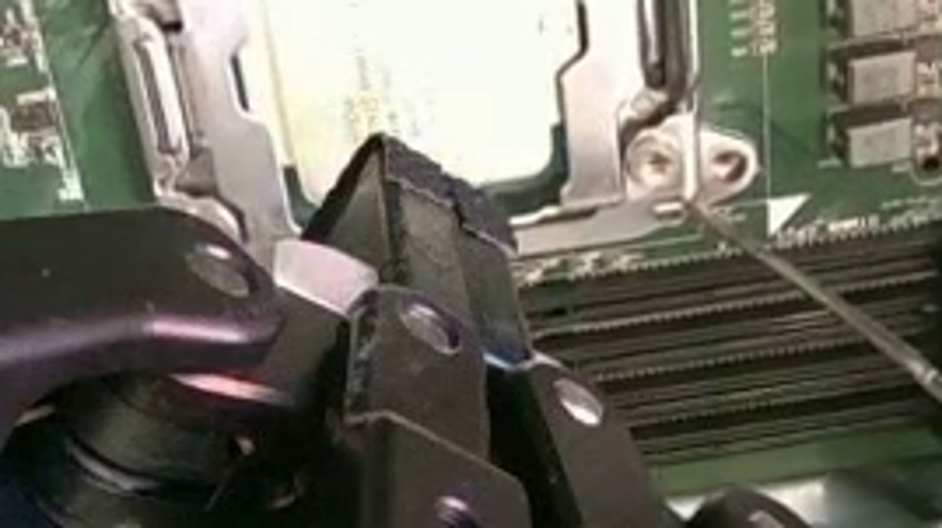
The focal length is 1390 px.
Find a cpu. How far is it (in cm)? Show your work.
Location: (411, 40)
Endpoints: (270, 61), (577, 32)
Size in pixels = sqrt((577 - 270)^2 + (61 - 32)^2) = 308 px
Actual size: about 4.5 cm
Depth = focal length * actual size / size in pixels = 1390 * 4.5 / 308 = 20.3 cm
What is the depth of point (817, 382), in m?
0.238
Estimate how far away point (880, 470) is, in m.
0.248
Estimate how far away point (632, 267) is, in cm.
22.9
